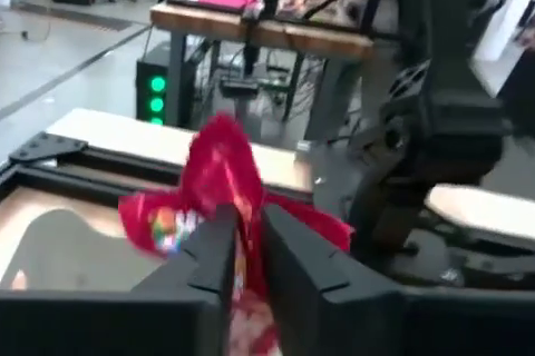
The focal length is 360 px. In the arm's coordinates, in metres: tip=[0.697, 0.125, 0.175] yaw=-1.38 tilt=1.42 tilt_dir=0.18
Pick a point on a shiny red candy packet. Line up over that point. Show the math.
Shiny red candy packet: at (219, 178)
Where the gripper would land: (251, 221)
Offset right in the image ~ -0.011 m
Offset up in the image ~ 0.006 m
Image right, in the arm's axes = (cos(yaw), sin(yaw)) = (cos(-1.38), sin(-1.38)) = (0.190, -0.982)
Image up, in the arm's axes = (-sin(yaw), cos(yaw)) = (0.982, 0.190)
Move = offset right * image right + offset up * image up = -0.011 * (0.190, -0.982) + 0.006 * (0.982, 0.190) = (0.004, 0.012) m
New position = tip + move = (0.697, 0.125) + (0.004, 0.012) = (0.701, 0.137) m
Length of the move = sqrt(0.004**2 + 0.012**2) = 0.013 m
Already lined up (within 0.02 m)? 0.013 < 0.02, so yes
